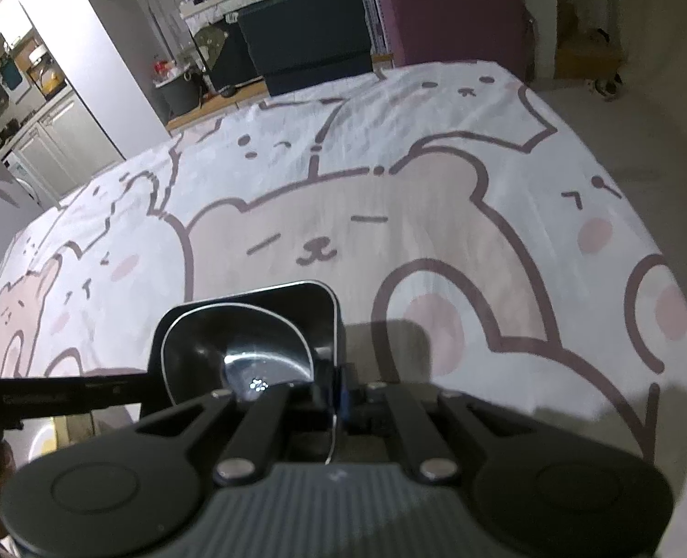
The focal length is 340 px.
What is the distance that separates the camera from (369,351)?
0.235 metres

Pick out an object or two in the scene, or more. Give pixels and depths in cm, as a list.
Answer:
- purple seat [456,20]: 128.8 cm

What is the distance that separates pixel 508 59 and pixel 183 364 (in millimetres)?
2110

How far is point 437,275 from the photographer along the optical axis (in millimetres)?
254

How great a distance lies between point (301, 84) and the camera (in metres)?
1.024

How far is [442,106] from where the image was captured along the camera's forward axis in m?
0.382

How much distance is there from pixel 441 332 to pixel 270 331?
0.118 meters

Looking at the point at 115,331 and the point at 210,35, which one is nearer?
the point at 115,331

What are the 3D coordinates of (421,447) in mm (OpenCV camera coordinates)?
(16, 34, 62)

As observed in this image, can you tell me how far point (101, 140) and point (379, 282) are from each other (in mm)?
2540

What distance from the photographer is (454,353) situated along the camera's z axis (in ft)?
0.714

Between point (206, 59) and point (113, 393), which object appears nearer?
point (113, 393)

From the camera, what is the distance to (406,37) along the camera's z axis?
1.362 metres

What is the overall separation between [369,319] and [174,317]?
135 millimetres

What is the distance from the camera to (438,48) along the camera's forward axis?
142.0 centimetres

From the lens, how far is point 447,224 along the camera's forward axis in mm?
278

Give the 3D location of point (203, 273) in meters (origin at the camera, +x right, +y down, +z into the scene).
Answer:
(-0.137, -0.006, 0.317)

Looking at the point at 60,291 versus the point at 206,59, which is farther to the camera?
the point at 206,59
